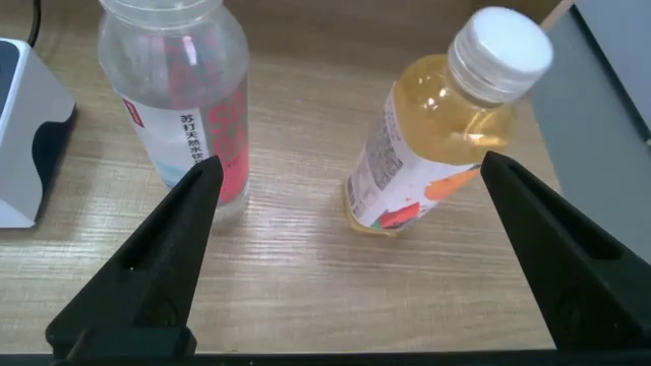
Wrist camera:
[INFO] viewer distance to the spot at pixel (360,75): 0.35 m.
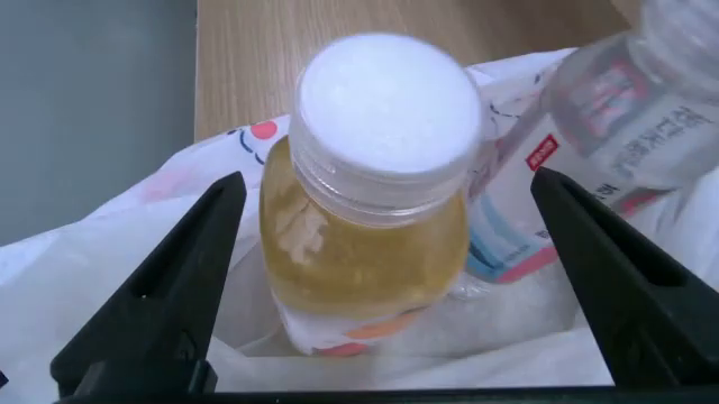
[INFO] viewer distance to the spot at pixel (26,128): 1.05 m.
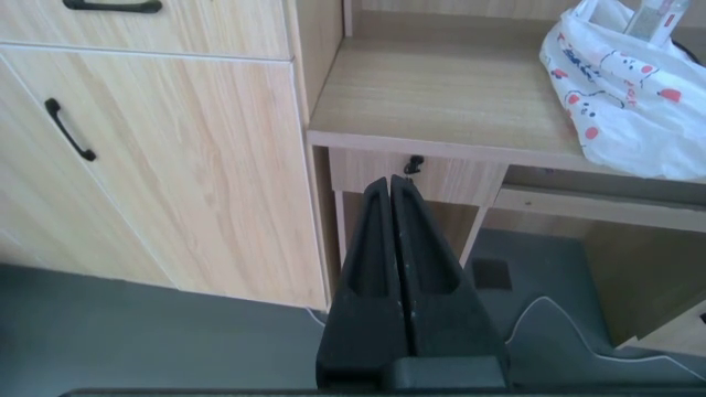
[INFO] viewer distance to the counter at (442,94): 0.65 m.
